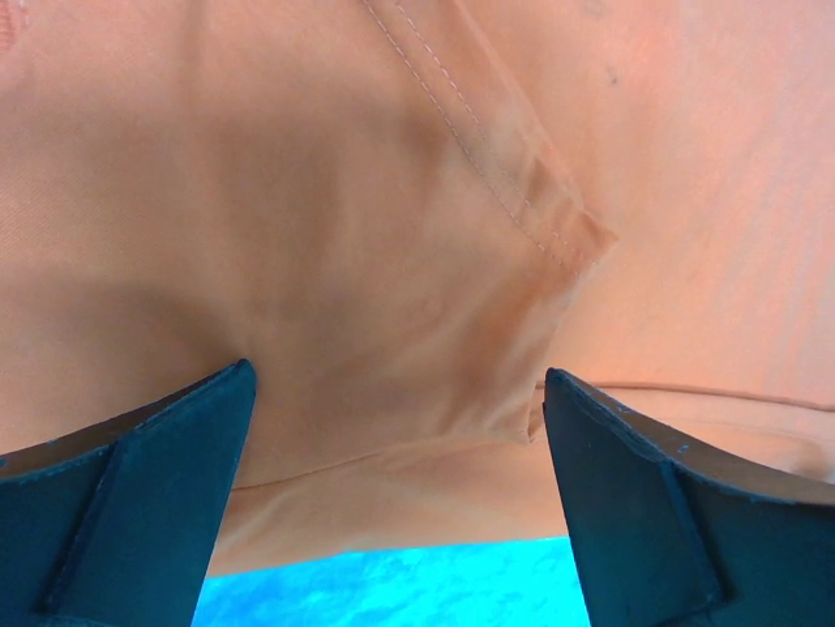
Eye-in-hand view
Straight-line distance, gripper fingertips to the orange cloth at column 363, row 196? I need it in millimeters.
Close to 53 millimeters.

